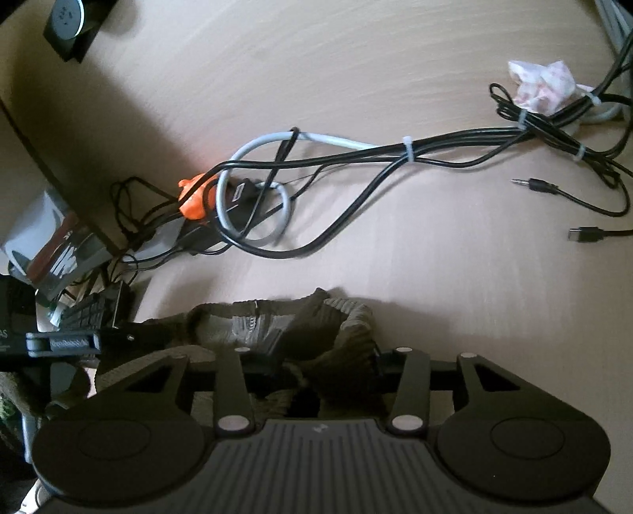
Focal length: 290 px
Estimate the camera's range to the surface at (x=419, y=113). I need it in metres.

0.212

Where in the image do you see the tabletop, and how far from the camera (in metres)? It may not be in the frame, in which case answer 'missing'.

(x=396, y=59), 0.180 m

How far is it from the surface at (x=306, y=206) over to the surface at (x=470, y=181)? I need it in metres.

0.152

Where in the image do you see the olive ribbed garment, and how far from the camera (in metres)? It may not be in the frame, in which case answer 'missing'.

(x=348, y=332), 0.131 m

